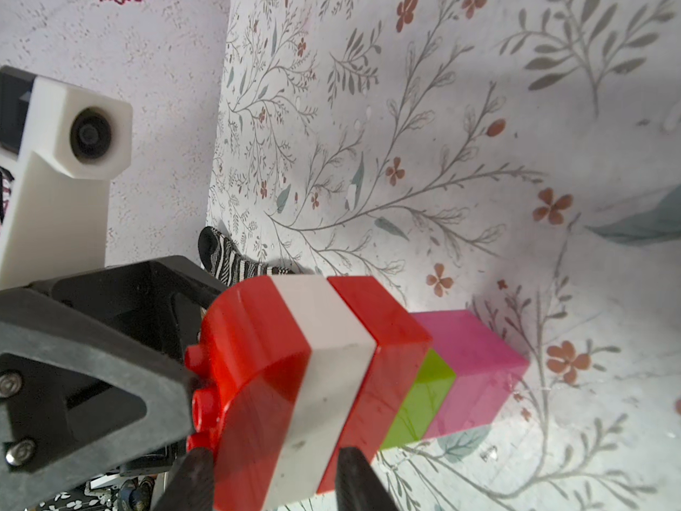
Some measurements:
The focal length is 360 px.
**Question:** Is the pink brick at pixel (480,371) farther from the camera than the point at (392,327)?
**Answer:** Yes

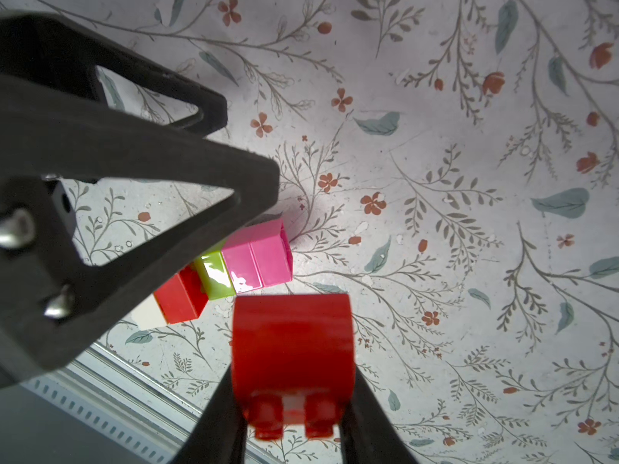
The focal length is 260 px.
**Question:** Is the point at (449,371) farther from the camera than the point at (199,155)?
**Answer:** Yes

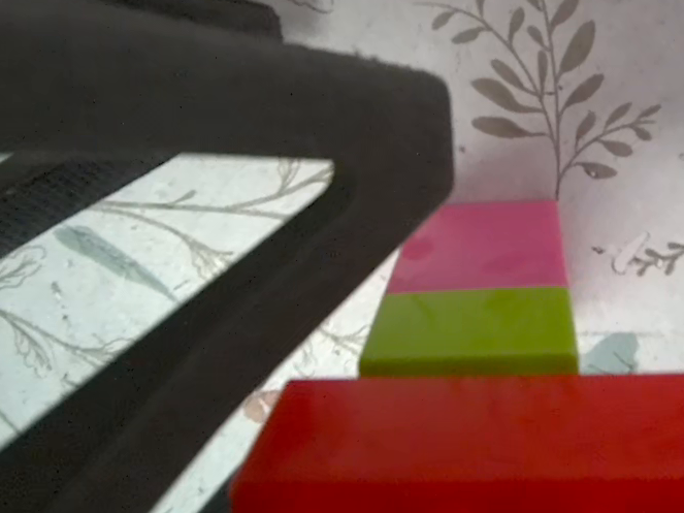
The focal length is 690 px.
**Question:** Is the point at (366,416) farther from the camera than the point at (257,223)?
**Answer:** No

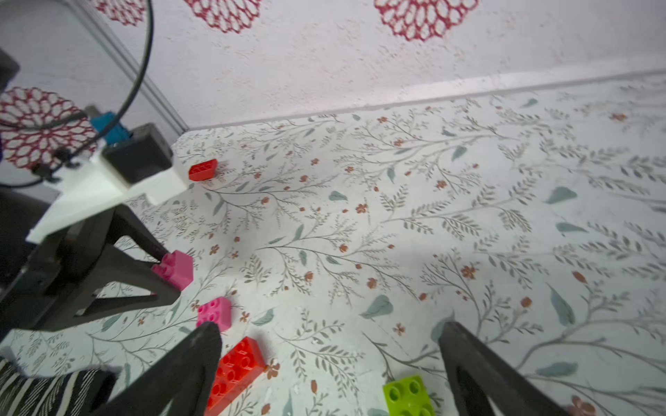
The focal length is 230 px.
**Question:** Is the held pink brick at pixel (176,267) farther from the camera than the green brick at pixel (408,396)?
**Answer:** Yes

